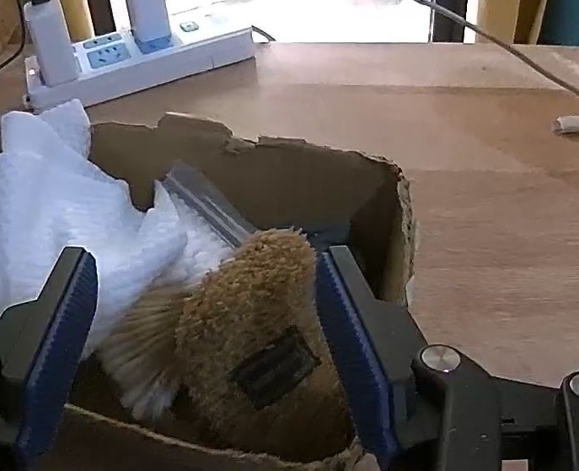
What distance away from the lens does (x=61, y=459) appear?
19.1 cm

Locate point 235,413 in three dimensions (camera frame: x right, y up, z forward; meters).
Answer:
(-0.015, -0.055, 0.153)

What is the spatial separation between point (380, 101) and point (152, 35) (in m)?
0.19

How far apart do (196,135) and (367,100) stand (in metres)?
0.18

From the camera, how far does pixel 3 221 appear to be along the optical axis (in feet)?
0.59

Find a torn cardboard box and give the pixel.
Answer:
(390,236)

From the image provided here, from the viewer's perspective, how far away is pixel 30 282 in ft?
0.57

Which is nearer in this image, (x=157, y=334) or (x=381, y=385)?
(x=381, y=385)

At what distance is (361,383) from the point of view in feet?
0.30

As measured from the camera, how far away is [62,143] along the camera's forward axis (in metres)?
0.21

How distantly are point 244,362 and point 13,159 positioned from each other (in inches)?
4.86

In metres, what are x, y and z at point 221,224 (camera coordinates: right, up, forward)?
(-0.028, 0.004, 0.214)

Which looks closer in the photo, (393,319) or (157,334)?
(393,319)

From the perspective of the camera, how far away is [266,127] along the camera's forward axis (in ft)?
1.13

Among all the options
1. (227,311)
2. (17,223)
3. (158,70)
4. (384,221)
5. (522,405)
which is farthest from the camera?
(158,70)

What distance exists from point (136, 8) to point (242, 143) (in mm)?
224

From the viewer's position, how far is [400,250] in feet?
0.61

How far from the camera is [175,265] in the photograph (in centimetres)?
19.4

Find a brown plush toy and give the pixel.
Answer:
(254,336)
